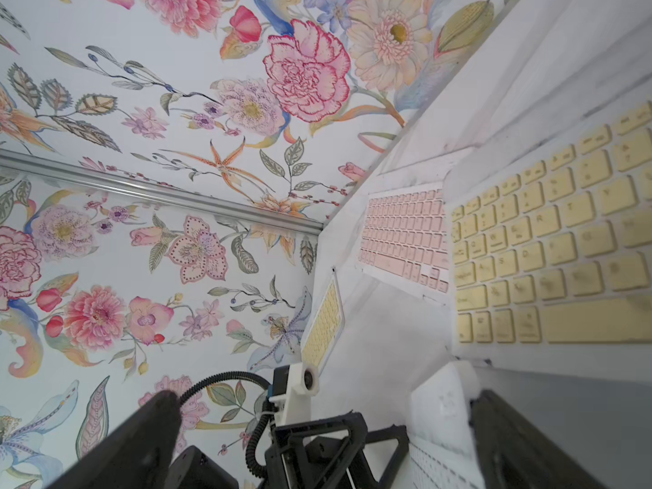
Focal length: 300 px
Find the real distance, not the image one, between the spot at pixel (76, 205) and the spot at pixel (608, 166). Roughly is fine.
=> 930 mm
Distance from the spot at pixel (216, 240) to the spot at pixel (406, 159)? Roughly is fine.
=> 562 mm
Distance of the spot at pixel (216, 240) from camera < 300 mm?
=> nope
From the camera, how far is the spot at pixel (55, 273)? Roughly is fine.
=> 665 mm
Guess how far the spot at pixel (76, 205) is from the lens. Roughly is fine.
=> 715 mm
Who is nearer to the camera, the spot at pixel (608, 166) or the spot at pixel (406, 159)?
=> the spot at pixel (608, 166)
